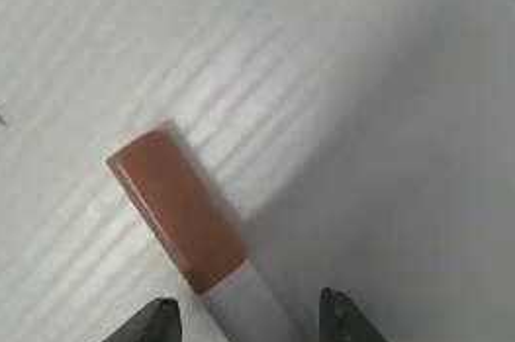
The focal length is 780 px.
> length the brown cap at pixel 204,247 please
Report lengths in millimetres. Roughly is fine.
30 mm.
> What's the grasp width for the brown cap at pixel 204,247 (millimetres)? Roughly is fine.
12 mm.
